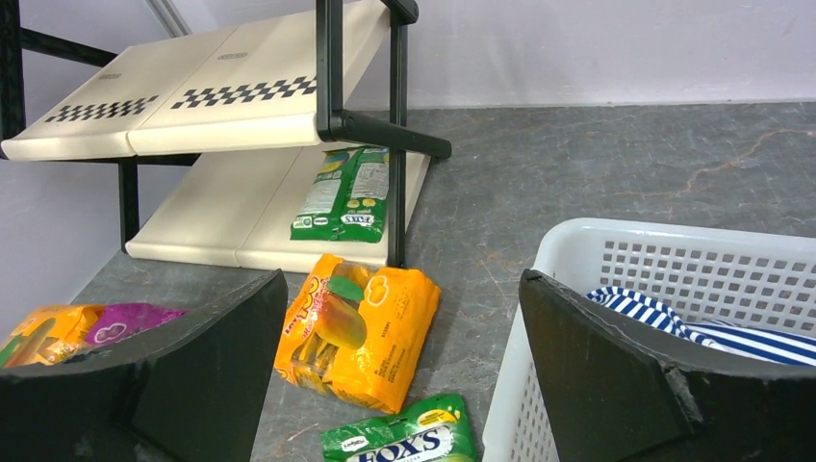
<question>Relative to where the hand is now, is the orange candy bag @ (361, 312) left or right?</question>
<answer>Easy: left.</answer>
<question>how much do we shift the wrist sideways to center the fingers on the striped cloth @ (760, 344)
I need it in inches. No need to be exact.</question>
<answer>Best guess: 10 in right.</answer>
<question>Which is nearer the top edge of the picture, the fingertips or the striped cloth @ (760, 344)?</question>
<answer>The fingertips are closer to the top edge than the striped cloth @ (760, 344).</answer>
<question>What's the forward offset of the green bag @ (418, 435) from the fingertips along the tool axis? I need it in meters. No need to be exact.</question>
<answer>The green bag @ (418, 435) is 0.01 m ahead.</answer>
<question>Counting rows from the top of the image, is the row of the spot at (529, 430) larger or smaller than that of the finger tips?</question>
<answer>The row number is larger for the spot at (529, 430).</answer>
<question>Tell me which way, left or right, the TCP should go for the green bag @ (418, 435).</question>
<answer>Right, I think.</answer>
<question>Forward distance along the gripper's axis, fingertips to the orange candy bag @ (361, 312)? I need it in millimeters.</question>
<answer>110 mm ahead.</answer>
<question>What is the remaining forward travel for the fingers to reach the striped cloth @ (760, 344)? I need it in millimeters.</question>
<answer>Around 42 mm to go.</answer>
